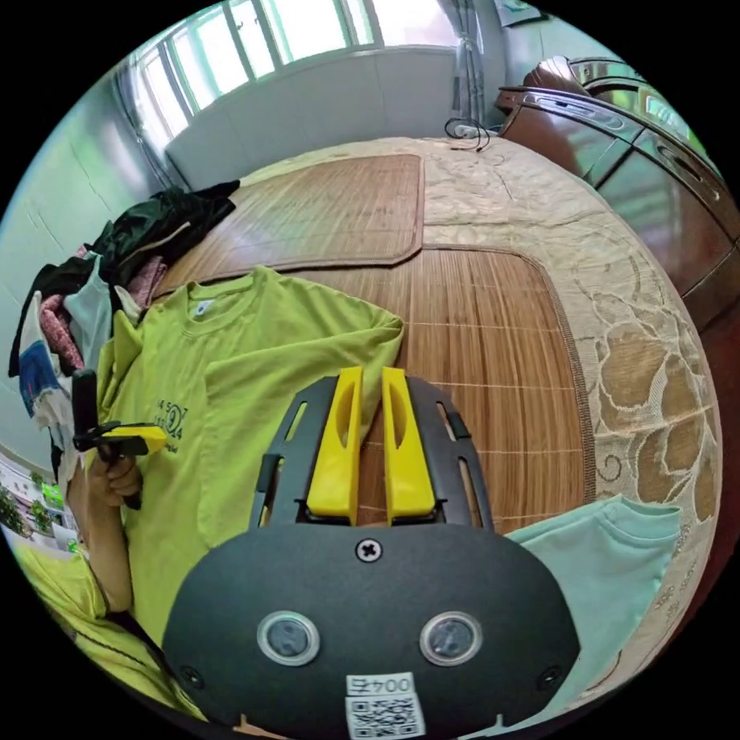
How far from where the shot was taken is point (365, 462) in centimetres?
19.9

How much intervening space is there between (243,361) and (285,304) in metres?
0.097

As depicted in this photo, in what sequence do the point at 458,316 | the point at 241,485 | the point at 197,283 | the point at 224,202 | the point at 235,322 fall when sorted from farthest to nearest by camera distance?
the point at 224,202 > the point at 197,283 > the point at 235,322 > the point at 458,316 > the point at 241,485

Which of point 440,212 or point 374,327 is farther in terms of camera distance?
point 440,212

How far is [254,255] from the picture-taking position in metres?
0.379

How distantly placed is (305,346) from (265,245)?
0.987ft

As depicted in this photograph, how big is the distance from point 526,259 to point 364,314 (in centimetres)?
26.0

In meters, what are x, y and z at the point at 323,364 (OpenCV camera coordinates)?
(-0.050, -0.006, 0.239)

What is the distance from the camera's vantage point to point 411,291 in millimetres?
276

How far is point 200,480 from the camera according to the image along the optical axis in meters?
0.209

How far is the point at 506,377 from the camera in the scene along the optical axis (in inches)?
8.17

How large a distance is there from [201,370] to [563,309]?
510mm

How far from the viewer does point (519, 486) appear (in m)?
0.161

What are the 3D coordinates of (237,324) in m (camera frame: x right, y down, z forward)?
(-0.202, -0.071, 0.304)

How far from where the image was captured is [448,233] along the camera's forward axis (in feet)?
1.053

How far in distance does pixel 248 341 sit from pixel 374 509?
0.262m

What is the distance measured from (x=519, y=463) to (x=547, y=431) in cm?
4.5

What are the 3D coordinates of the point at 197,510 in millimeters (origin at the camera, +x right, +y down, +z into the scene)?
(-213, 168, 192)

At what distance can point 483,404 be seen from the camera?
0.661 feet

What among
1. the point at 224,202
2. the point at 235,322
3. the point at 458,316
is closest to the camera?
the point at 458,316

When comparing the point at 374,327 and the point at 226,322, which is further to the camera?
the point at 226,322

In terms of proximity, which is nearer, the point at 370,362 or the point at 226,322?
the point at 370,362

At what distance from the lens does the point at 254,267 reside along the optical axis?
14.06 inches
